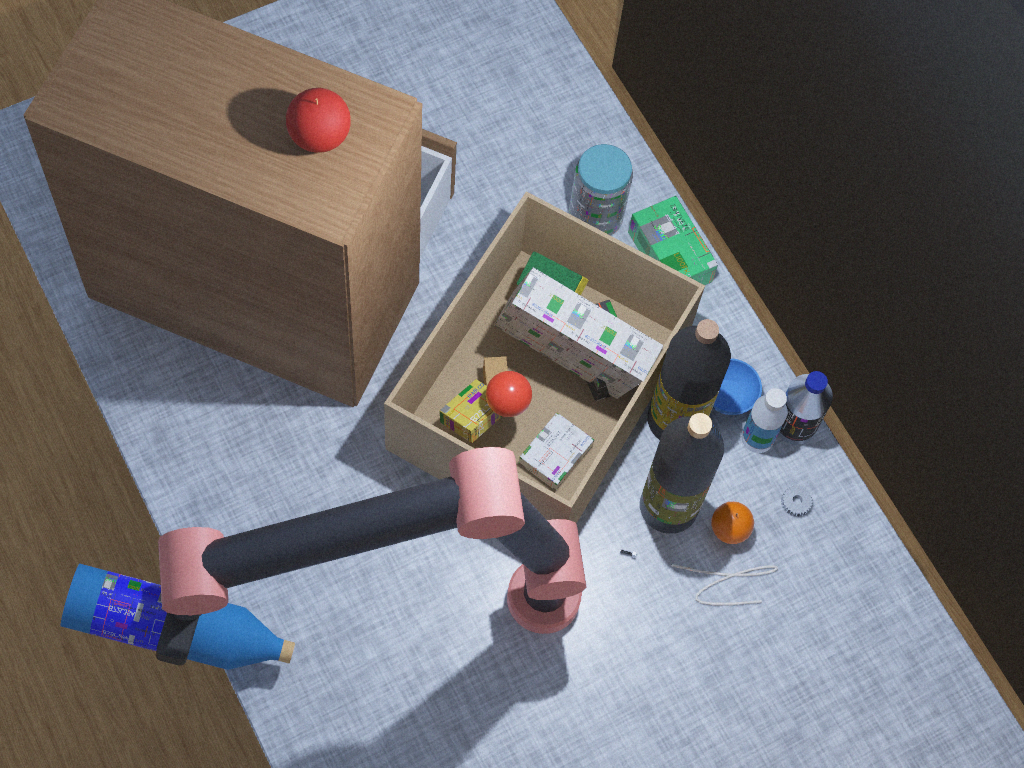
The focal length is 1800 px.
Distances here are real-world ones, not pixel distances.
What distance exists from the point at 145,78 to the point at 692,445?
2.816ft

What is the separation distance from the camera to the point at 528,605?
8.361 ft

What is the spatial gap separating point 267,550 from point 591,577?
23.63 inches

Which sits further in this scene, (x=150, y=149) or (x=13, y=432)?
(x=13, y=432)

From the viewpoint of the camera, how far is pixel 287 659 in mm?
2476

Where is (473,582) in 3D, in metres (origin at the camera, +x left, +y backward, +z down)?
(0.055, -2.595, 0.285)

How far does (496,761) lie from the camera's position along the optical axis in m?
2.491

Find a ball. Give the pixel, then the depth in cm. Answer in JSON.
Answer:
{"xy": [508, 394], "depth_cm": 255.6}

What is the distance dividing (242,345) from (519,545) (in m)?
0.627

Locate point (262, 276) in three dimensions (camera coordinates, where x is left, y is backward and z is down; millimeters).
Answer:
(334, -2414, -144)

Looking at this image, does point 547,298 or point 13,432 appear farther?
point 13,432

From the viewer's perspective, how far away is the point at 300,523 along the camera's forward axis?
2.180 metres

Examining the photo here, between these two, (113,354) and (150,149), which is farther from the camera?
(113,354)

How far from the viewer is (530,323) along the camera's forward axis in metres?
2.583

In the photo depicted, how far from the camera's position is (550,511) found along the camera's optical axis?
2.522 metres

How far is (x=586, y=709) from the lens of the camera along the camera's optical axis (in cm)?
252.8

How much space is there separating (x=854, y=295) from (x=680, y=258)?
1.798 feet

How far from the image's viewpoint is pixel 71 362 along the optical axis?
11.280 feet
